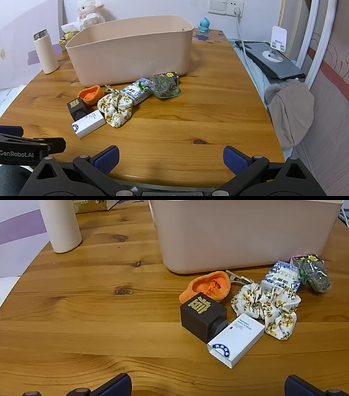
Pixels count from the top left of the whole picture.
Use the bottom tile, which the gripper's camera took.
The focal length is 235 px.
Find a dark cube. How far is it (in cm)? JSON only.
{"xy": [203, 317], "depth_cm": 23.3}
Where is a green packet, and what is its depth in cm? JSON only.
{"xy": [315, 272], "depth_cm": 29.3}
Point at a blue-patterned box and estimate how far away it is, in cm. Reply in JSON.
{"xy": [281, 275], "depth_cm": 29.8}
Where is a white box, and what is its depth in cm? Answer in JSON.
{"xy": [237, 339], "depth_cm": 23.6}
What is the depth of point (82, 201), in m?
0.48
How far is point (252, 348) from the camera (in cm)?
24.8
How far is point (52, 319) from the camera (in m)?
0.27
